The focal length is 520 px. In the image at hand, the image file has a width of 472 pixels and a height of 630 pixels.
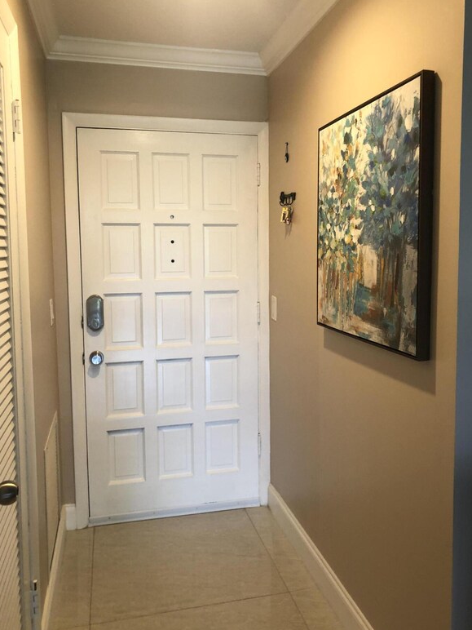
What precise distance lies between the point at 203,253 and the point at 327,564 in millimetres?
1608

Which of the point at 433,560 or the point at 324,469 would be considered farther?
the point at 324,469

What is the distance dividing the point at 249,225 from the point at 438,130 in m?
1.55

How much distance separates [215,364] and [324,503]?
3.28ft

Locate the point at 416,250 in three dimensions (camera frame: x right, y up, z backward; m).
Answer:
(0.50, 0.18, -1.42)

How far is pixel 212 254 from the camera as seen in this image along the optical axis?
280 cm

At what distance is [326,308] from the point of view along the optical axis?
2.03 meters

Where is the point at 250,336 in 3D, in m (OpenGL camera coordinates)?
(0.08, -0.12, -2.90)

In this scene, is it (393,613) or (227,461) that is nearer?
(393,613)

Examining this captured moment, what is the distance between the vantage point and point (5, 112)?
138 cm

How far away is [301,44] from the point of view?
7.42ft

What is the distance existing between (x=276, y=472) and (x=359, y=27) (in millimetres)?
2163

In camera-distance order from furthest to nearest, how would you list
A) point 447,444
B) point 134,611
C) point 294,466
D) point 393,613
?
point 294,466, point 134,611, point 393,613, point 447,444

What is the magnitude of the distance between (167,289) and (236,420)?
0.84m

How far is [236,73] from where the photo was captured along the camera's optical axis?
106 inches

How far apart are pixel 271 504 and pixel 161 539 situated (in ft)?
2.10

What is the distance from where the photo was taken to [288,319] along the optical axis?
2.58m

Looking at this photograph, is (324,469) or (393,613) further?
(324,469)

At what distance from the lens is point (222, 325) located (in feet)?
9.38

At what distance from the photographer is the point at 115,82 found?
8.46ft

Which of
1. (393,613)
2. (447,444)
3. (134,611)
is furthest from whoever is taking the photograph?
(134,611)

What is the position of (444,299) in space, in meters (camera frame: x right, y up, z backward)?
(0.55, 0.04, -1.36)

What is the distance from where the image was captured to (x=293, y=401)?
254 centimetres
